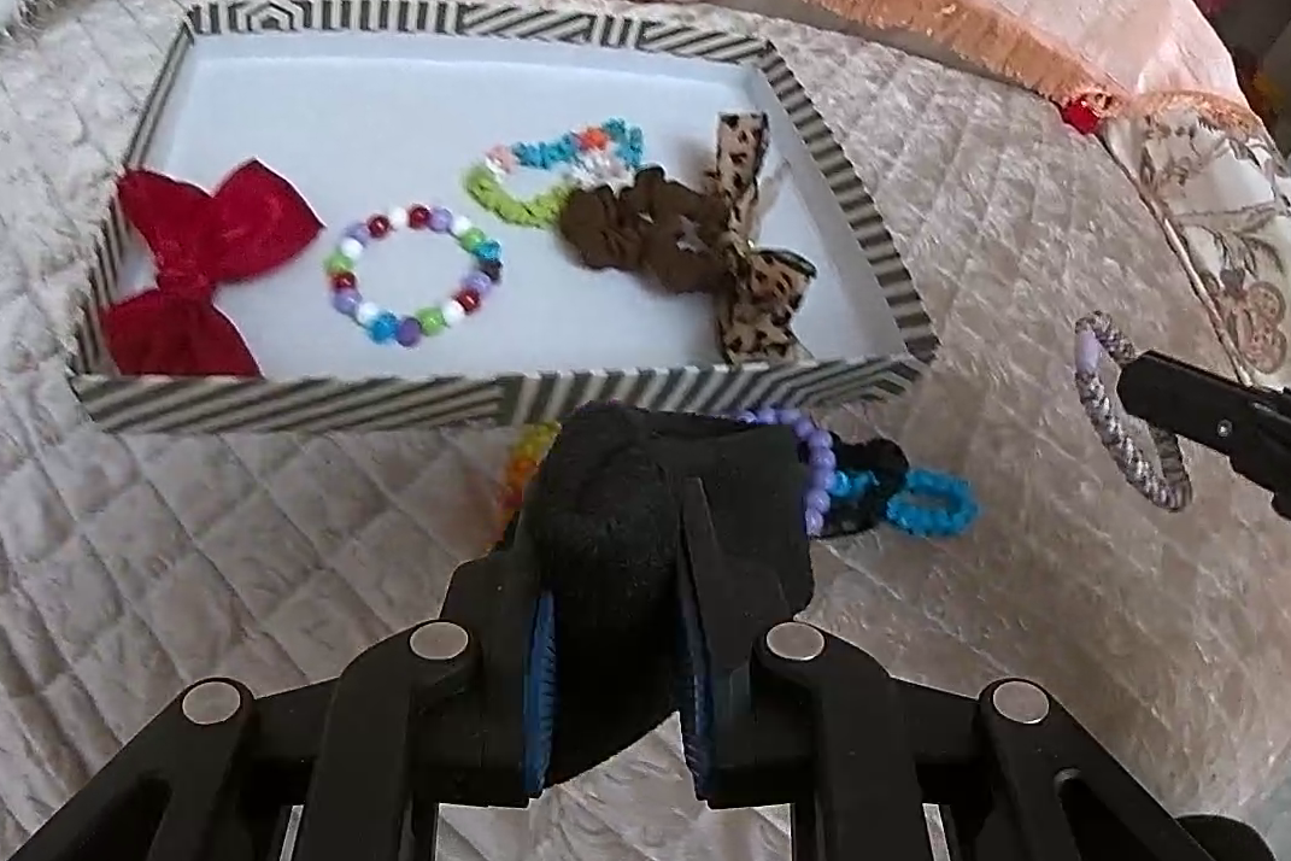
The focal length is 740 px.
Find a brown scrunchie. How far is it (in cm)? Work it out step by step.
Location: (655, 226)
Opposite edges: (566, 199), (718, 245)
Span in the image = sqrt((718 - 566)**2 + (245 - 199)**2) = 159 px
Physical span ~ 7.1 cm
Distance = focal length * physical span / span in the image = 740 * 7.1 / 159 = 33.0 cm
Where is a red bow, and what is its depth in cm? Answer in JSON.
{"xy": [227, 236], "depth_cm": 25.5}
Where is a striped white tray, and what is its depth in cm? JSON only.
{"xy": [353, 116], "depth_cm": 33.8}
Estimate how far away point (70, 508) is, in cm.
19.9
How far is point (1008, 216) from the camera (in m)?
0.440
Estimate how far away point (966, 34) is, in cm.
53.8
